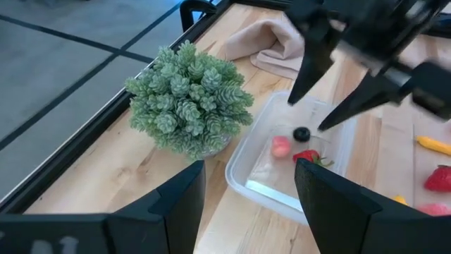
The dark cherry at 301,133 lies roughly 0.247 m from the fingertips.
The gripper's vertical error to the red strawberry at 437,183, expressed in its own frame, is 0.103 m down.
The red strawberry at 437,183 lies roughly 0.306 m from the fingertips.
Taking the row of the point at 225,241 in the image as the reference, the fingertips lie above it.
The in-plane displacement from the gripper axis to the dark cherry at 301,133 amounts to 0.097 m right and 0.065 m down.
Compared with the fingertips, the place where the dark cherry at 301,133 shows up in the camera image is higher.
